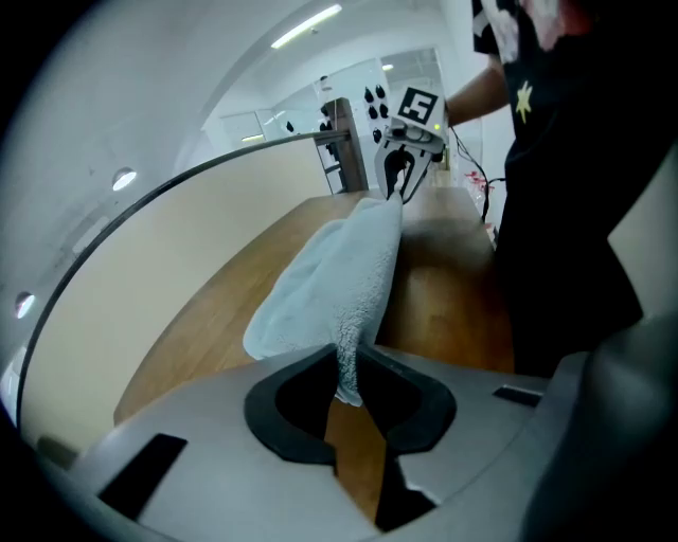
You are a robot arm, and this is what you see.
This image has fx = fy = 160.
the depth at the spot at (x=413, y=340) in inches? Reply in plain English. The image puts the spot at (x=413, y=340) at a depth of 5.6 inches.
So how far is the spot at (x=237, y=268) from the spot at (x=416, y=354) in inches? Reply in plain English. The segment joining the spot at (x=237, y=268) and the spot at (x=416, y=354) has a length of 16.2 inches.
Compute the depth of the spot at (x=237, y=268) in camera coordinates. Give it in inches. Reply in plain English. The spot at (x=237, y=268) sits 14.2 inches from the camera.
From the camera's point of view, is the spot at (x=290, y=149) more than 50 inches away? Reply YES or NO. NO
